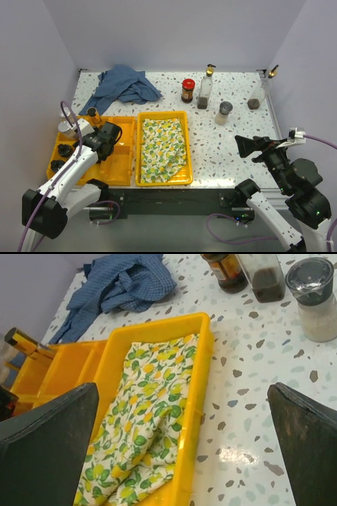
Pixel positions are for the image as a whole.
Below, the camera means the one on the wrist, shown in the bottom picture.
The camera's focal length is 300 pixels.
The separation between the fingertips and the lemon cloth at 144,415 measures 379 mm.
